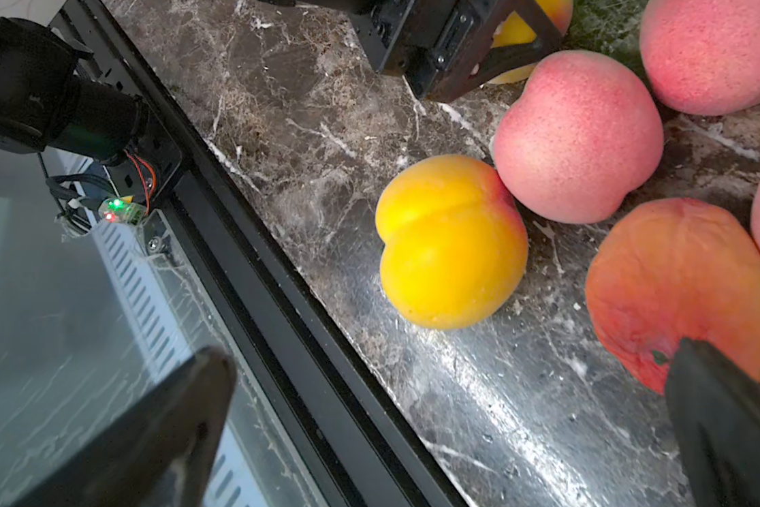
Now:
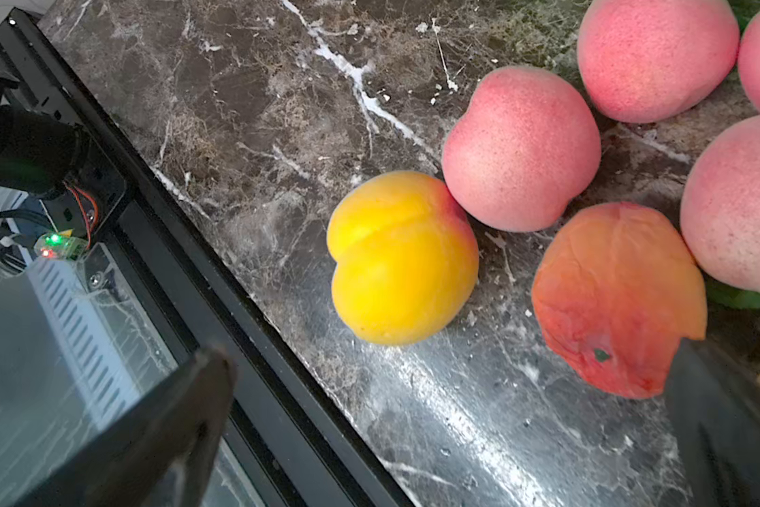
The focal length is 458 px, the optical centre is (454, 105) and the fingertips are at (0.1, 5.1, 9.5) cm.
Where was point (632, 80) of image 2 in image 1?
[702, 69]
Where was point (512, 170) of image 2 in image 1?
[569, 160]
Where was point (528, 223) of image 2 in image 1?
[583, 215]
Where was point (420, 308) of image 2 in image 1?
[469, 294]
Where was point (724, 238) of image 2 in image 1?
out of view
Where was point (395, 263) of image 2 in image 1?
[444, 248]
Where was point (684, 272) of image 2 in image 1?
[756, 277]
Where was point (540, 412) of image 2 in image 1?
[587, 408]
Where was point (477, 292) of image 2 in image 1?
[524, 282]
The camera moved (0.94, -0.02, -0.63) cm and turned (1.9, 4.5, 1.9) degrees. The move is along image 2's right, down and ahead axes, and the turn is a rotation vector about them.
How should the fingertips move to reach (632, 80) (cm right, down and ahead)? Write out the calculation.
Same point in image 1: (702, 69)
Lens distortion: small
Corrected for the turn = (702, 69) rotated by (-1.9, -4.5, -1.9) degrees = (656, 78)
Shift in x = 656 − 632 = 24 px
Pixels from centre = 656 − 454 = 202 px
Depth = (focal length × move right − pixels from centre × move ahead) / shift = (458 × 0.94 − 202 × (-0.63)) / 24 = (430.52 − (-127.26)) / 24 = 557.78 / 24 = 23.2 cm
Right of the camera = (x − centre x) × depth / focal length = (632 − 454) × 23.2 / 458 = 9.0 cm
Down from the camera = (y − centre y) × depth / focal length = (80 − 105) × 23.2 / 458 = -1.3 cm
From the fingertips = (right, down, depth) − fingertips = (9.0, -1.3, 23.2) − (0.1, 5.1, 9.5) = (8.9, -6.4, 13.7) cm
Would closing now pinch that exact spot? no
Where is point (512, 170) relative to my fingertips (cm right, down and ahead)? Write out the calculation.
Same point in image 1: (569, 160)
Lens distortion: small
Corrected for the turn = (569, 160) rotated by (-1.9, -4.5, -1.9) degrees = (534, 171)
Shift in x = 534 − 512 = 22 px
Pixels from centre = 534 − 454 = 80 px
Depth = (focal length × move right − pixels from centre × move ahead) / shift = (458 × 0.94 − 80 × (-0.63)) / 22 = (430.52 − (-50.4)) / 22 = 480.92 / 22 = 21.9 cm
Right of the camera ≈ 2.8 cm
Down from the camera ≈ 2.9 cm
From the fingertips = (right, down, depth) − fingertips = (2.8, 2.9, 21.9) − (0.1, 5.1, 9.5) = (2.7, -2.2, 12.4) cm
Would closing now pinch that exact spot? no
